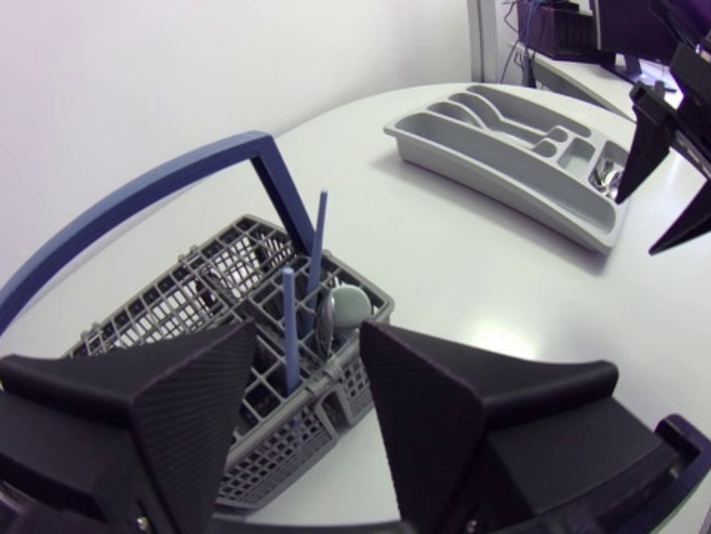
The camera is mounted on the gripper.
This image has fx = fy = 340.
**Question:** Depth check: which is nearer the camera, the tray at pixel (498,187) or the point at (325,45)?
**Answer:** tray at pixel (498,187)

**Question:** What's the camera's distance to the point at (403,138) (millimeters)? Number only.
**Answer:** 449

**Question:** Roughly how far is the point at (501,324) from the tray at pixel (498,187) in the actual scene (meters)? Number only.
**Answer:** 0.18

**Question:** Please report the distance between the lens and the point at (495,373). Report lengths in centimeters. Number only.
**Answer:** 6

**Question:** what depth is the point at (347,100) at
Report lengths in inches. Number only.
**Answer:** 29

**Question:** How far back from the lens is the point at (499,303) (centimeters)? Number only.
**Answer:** 31

